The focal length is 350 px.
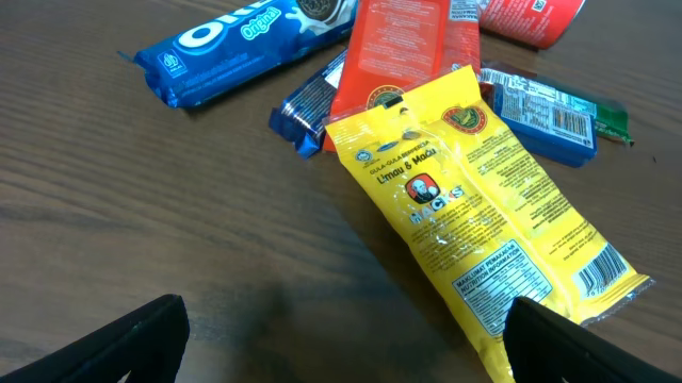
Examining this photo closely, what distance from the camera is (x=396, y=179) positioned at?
0.186m

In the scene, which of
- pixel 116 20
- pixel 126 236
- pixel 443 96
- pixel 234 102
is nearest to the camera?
pixel 126 236

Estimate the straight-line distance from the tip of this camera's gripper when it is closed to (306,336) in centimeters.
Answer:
8.6

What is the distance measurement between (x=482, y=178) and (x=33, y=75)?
28.9cm

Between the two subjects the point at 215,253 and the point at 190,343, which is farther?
the point at 215,253

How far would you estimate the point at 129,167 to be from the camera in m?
0.201

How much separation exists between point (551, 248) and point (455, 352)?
0.074 meters

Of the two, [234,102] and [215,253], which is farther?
[234,102]

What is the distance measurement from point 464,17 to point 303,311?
221 millimetres

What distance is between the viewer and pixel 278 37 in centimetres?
22.8

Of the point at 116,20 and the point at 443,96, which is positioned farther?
the point at 116,20

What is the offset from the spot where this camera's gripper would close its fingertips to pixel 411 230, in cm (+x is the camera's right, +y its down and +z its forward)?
(3.7, -1.4, 8.5)

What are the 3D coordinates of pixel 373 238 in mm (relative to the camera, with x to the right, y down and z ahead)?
(17, 27, 201)

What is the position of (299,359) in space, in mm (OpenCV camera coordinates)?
(-21, 80, 165)

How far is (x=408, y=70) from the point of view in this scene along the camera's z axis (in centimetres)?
22.0

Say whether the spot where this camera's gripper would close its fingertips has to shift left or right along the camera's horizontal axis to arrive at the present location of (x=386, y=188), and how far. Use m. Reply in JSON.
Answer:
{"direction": "right", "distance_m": 0.024}

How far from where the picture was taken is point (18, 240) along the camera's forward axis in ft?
0.567

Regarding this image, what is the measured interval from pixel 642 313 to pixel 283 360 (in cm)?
20.8

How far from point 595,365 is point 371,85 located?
0.599 feet

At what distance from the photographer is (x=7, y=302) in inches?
6.27

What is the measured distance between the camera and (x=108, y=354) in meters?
0.066

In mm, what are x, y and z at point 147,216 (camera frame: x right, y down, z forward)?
(-108, 13, 189)

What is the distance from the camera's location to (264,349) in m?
0.165

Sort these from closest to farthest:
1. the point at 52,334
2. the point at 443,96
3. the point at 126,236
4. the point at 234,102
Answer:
the point at 52,334 < the point at 126,236 < the point at 443,96 < the point at 234,102

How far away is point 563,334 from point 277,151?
0.182m

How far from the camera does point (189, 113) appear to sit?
22.6 centimetres

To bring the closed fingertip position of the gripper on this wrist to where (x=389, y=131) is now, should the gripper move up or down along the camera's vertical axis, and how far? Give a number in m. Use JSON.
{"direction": "up", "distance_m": 0.068}
